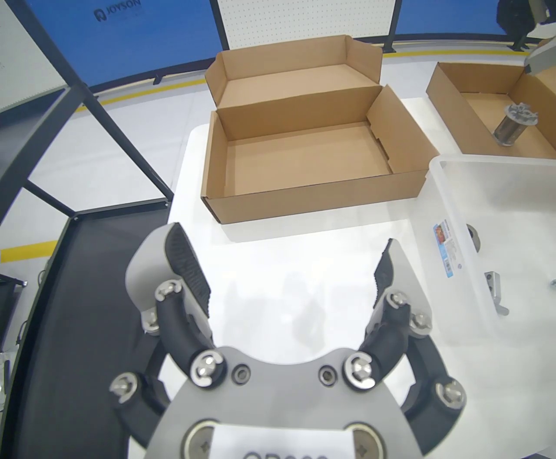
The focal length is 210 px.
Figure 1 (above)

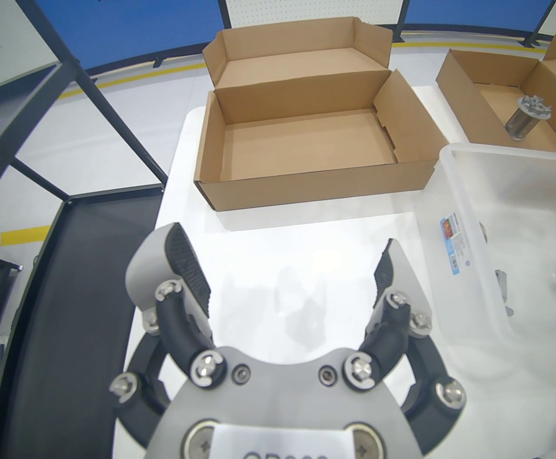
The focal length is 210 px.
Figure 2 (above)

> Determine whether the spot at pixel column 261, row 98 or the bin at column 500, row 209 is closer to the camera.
The bin at column 500, row 209 is the nearer one.
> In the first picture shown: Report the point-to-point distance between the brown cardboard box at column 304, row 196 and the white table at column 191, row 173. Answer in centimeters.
About 22.7 centimeters.
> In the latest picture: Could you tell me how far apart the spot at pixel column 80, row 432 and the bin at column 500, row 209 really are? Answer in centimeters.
It comes to 78.8 centimeters.
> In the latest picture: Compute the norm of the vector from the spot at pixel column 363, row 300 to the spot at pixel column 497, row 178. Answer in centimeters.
About 22.2 centimeters apart.
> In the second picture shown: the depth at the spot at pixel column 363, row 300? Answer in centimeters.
Looks like 23.8 centimeters.
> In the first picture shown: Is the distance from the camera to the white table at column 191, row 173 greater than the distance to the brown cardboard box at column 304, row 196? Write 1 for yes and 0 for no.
1
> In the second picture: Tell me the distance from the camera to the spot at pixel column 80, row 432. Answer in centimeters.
32.8 centimeters.
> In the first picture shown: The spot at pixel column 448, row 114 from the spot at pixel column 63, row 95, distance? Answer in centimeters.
Roughly 67.8 centimeters.
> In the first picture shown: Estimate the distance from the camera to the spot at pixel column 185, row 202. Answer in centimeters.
It's 34.8 centimeters away.
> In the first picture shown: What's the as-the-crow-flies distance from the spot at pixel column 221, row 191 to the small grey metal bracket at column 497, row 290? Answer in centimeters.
I'd say 39.1 centimeters.
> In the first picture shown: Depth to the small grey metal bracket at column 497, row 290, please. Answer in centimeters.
Somewhere near 22.5 centimeters.
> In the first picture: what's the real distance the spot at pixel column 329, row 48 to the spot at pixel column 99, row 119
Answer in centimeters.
It comes to 52.6 centimeters.
